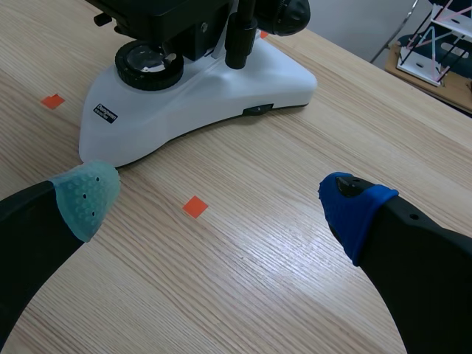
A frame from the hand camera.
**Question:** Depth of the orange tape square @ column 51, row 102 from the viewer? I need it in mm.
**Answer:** About 336 millimetres from the camera.

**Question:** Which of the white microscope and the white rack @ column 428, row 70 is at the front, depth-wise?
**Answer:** It looks like the white microscope is nearer.

